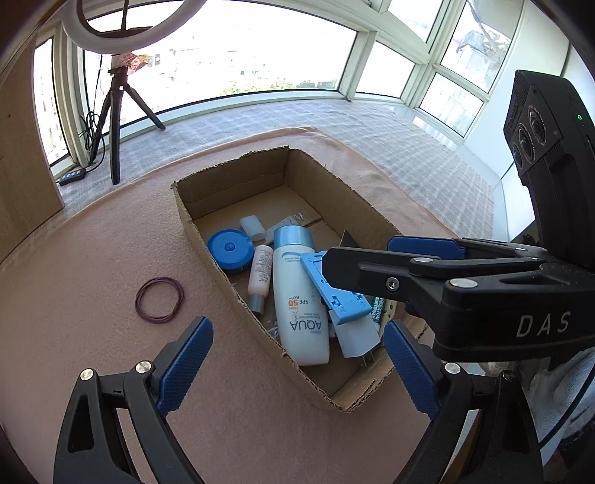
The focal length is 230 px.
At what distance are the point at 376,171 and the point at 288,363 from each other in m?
0.392

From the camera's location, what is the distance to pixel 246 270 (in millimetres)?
228

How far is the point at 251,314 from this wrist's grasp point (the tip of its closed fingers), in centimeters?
3.6

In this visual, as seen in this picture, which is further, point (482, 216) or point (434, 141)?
point (434, 141)

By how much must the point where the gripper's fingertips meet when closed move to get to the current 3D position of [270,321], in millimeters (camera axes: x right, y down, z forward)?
(-27, 28, 75)

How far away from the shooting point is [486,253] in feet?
0.348

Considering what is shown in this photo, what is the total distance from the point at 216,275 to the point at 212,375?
0.089 m

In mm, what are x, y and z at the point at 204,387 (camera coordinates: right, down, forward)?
(-81, 114, 160)

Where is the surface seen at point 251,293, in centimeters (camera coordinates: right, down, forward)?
(-4.3, 3.6, 20.3)

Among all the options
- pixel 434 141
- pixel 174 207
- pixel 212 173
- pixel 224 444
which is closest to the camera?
pixel 224 444

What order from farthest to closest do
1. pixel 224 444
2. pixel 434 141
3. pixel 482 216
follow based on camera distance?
pixel 434 141, pixel 482 216, pixel 224 444

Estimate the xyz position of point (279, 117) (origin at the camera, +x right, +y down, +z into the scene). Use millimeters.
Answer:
(-48, -335, 490)

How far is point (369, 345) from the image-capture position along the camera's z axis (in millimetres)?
181

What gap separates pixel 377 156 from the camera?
1.545 feet

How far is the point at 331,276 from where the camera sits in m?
0.103

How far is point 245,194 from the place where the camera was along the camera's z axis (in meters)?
0.283

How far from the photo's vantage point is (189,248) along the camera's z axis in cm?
23.4

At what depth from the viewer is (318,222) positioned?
11.49 inches

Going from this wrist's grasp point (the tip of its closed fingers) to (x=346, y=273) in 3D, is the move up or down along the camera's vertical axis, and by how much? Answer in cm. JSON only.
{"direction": "up", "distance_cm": 2.6}

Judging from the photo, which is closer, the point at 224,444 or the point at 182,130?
the point at 224,444

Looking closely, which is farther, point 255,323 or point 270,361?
point 270,361

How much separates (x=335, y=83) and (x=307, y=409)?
96.4cm

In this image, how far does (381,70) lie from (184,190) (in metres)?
1.127

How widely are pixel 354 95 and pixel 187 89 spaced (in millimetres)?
634

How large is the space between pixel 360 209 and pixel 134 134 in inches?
18.69

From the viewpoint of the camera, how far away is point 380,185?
15.24 inches

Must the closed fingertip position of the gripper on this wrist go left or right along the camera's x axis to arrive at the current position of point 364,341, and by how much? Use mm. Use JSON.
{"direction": "right", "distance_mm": 57}
